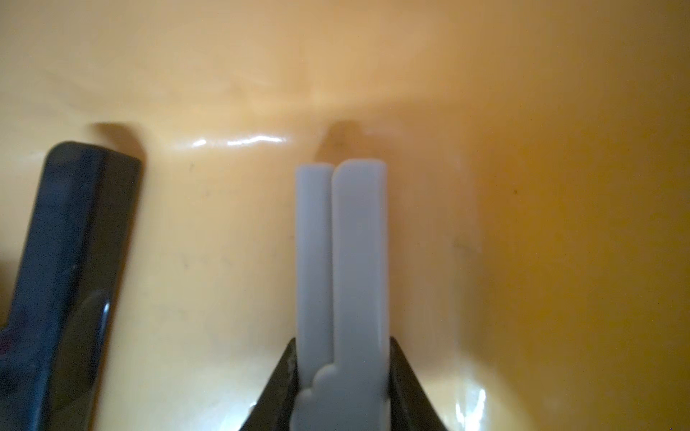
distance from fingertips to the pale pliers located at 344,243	5 cm.
